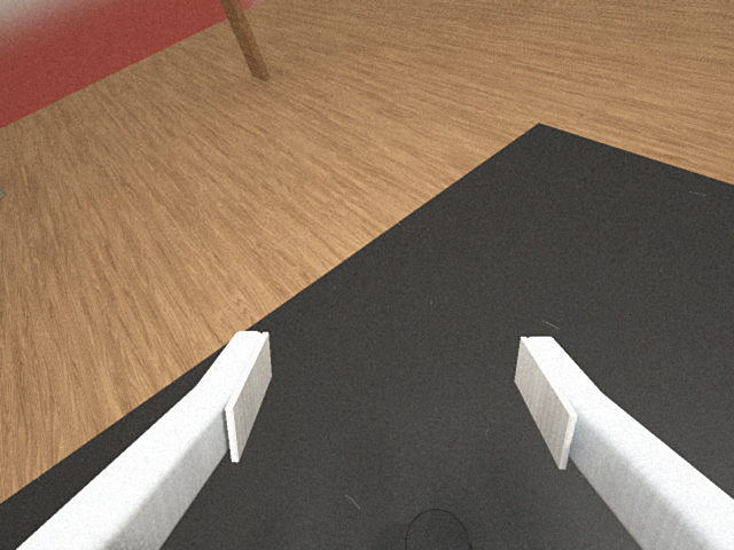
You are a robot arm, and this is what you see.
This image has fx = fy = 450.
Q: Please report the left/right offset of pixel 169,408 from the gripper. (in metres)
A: left by 0.209
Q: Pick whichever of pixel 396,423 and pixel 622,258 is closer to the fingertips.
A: pixel 396,423
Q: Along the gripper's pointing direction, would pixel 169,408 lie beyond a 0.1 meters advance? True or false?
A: True
